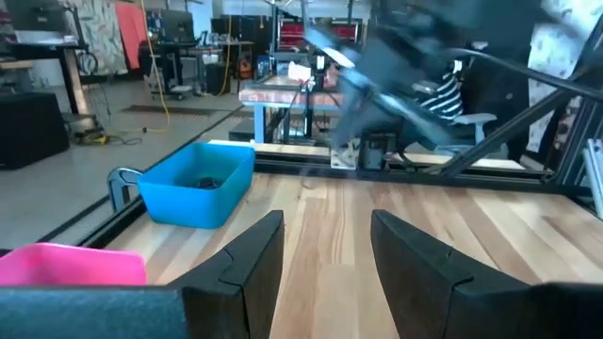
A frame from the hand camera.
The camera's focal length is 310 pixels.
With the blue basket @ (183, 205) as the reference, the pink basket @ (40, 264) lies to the left in the picture.
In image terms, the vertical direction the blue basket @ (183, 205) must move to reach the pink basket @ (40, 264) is down.
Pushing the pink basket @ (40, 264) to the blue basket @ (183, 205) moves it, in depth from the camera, farther
